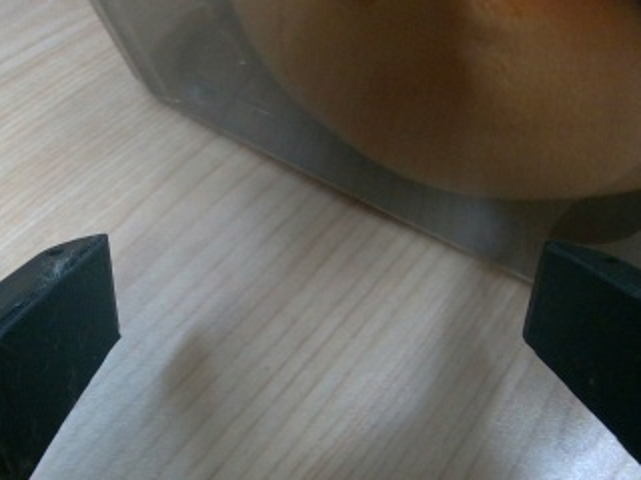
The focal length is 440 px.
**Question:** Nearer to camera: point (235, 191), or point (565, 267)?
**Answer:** Point (565, 267)

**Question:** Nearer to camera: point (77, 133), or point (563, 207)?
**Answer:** Point (563, 207)

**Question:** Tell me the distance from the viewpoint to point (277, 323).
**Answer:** 4.6 inches

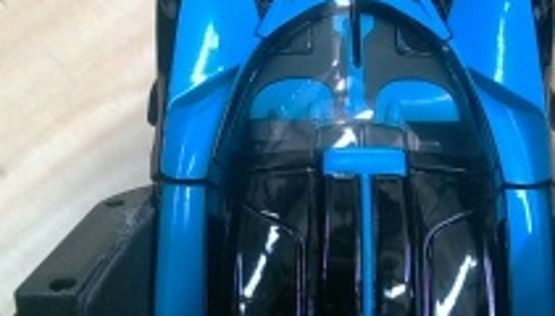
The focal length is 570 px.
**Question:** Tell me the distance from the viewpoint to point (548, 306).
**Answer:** 3.2 inches

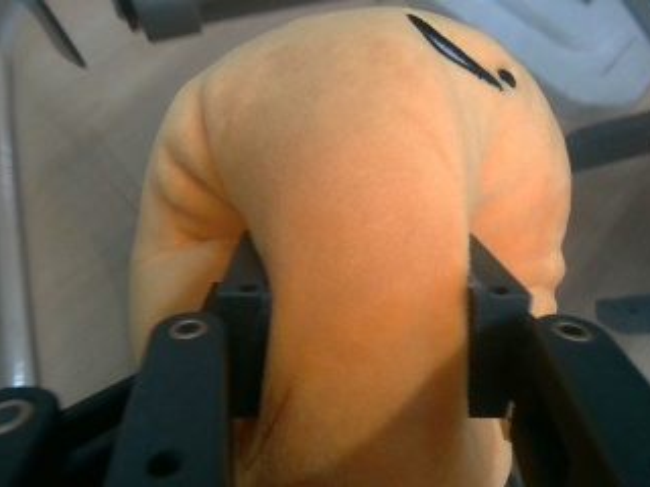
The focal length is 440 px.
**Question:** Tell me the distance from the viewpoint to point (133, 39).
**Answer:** 9.8 inches

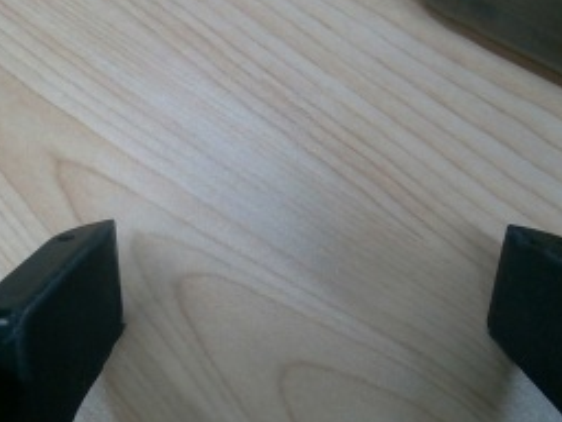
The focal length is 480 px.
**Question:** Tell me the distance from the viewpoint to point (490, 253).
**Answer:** 4.4 inches

